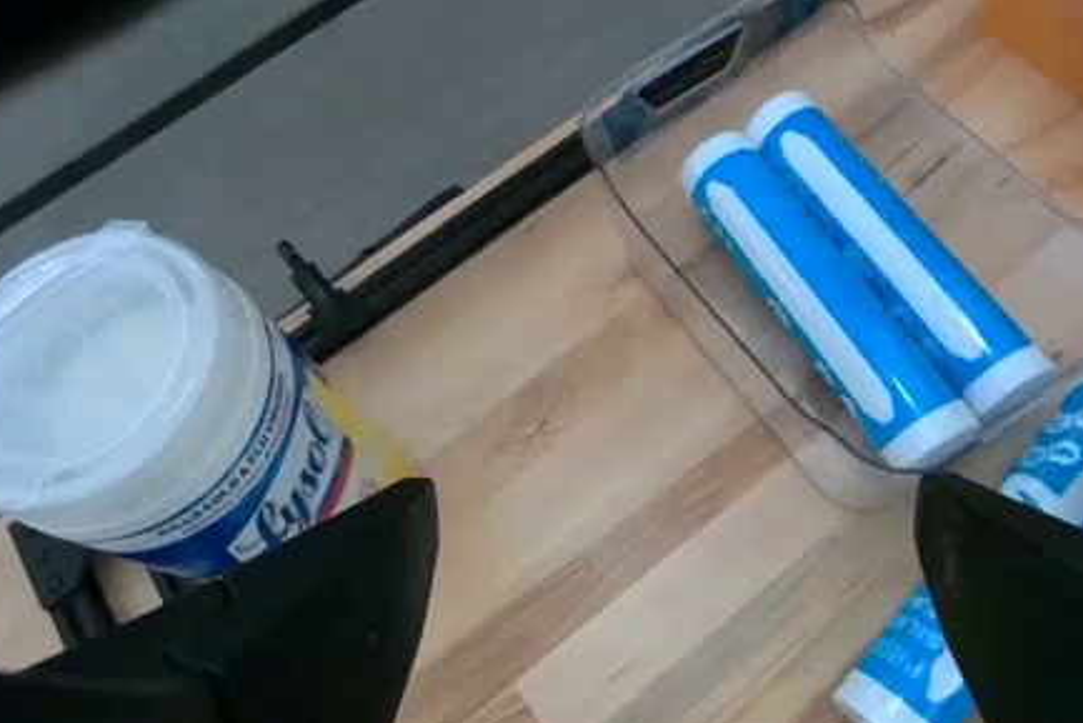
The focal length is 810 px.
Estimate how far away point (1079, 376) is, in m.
0.418
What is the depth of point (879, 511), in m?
0.425
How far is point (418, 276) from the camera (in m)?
0.510
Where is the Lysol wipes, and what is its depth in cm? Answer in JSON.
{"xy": [141, 429], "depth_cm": 25.7}
